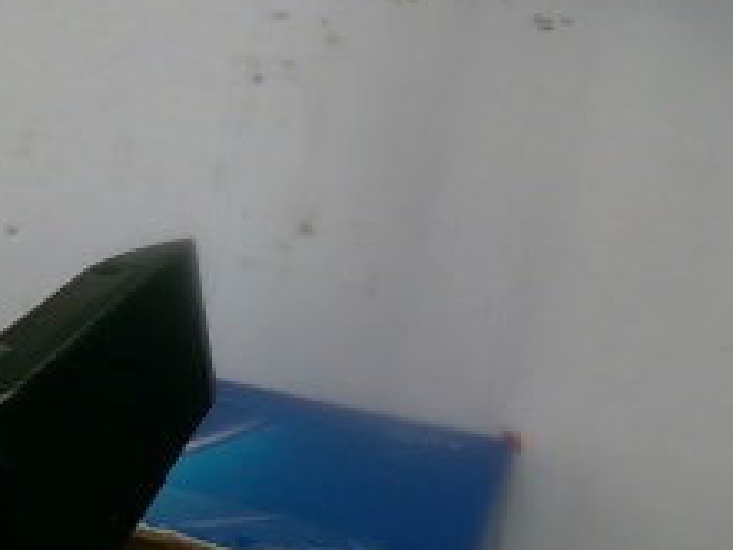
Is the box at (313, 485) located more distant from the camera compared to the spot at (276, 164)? No
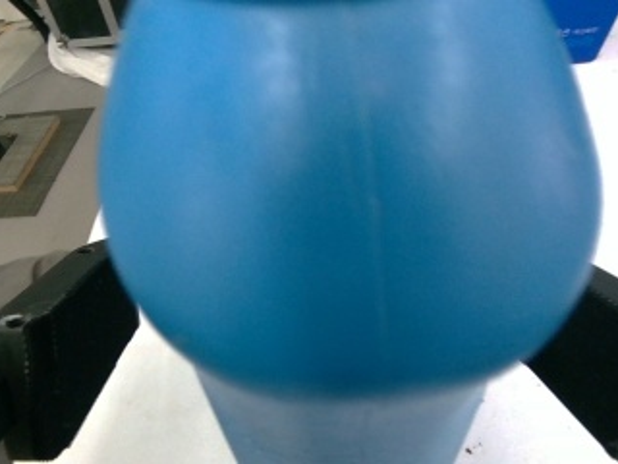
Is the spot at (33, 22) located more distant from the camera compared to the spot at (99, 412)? Yes
